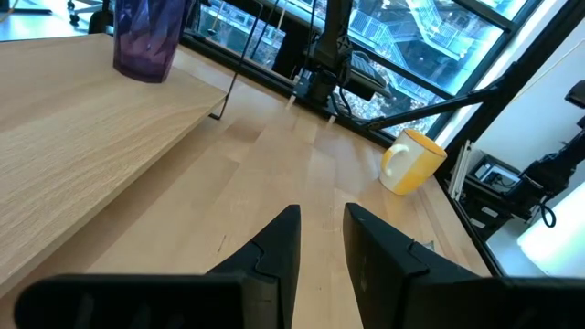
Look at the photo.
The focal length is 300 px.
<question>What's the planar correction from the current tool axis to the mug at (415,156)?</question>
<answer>19.0 cm to the right and 9.6 cm down</answer>
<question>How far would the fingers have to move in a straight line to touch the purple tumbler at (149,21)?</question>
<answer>33.9 cm</answer>
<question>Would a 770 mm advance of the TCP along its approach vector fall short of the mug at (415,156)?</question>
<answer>no</answer>
